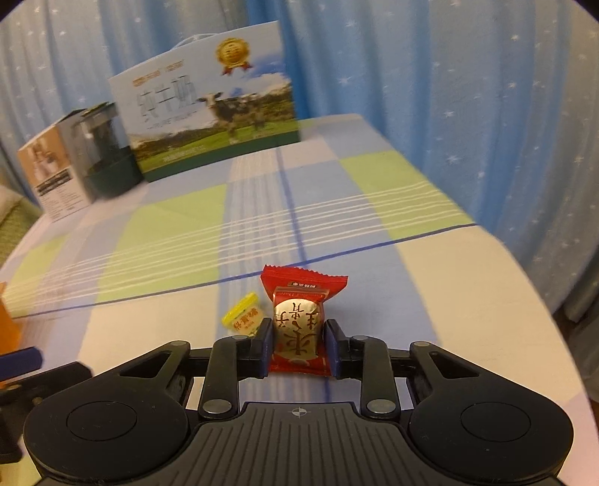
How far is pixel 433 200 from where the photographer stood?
9.99 inches

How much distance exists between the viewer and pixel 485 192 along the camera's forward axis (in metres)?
0.585

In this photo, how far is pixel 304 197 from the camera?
29.4 cm

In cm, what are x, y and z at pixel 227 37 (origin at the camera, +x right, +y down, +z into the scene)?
(-9.9, -31.0, 29.3)

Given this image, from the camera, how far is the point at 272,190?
315mm

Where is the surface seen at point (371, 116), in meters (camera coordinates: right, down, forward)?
(0.159, -0.308, 0.539)

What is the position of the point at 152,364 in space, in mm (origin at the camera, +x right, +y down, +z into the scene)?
(-46, 33, 76)

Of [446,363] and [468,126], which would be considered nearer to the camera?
[446,363]

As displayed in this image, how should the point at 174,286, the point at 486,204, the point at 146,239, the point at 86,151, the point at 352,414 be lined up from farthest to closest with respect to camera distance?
the point at 486,204, the point at 86,151, the point at 146,239, the point at 174,286, the point at 352,414

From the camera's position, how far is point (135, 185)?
42.8 cm

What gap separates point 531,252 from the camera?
70.1 cm

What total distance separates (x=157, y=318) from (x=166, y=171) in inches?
11.79

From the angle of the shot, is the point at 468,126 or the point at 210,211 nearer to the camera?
the point at 210,211

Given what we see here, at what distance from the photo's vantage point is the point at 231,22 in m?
0.388

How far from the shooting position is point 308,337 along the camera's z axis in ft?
0.430

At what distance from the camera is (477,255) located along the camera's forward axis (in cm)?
19.7

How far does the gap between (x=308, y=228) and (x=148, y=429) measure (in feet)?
0.731

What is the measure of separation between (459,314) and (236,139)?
0.382 m

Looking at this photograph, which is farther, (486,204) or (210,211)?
(486,204)

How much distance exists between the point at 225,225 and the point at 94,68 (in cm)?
76.6

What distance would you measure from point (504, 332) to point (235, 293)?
20.1 cm

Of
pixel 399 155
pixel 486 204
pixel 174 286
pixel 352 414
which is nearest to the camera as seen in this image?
pixel 352 414

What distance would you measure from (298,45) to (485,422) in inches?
24.09
